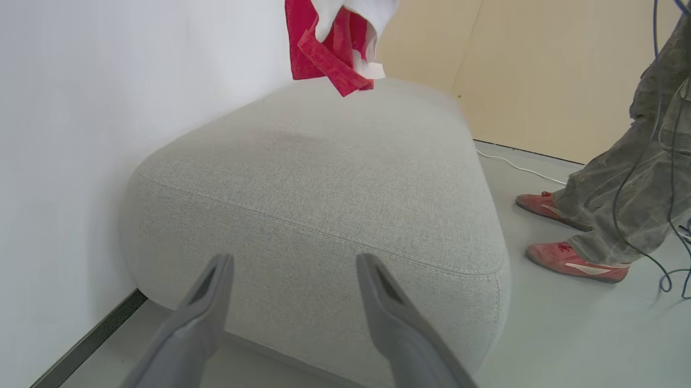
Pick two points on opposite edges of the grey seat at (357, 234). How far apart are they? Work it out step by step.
Physical span ≈ 56.6 cm
Endpoints: (146, 295), (491, 196)
Span in pixels = √((491 − 146)² + (295 − 196)²) = 359 px
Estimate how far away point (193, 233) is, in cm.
41.5
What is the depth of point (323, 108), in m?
0.662
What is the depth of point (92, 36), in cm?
38.8
